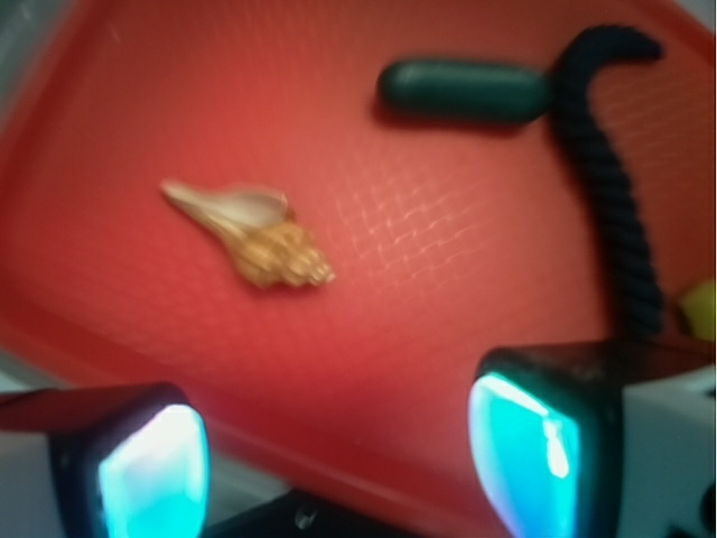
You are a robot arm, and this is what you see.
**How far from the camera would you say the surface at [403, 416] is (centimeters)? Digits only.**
16.0

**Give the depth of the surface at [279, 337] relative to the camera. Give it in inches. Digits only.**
6.4

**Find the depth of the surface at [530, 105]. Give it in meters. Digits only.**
0.165

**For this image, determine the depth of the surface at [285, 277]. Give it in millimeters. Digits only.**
156

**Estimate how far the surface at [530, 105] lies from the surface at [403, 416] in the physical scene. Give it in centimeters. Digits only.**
15.3

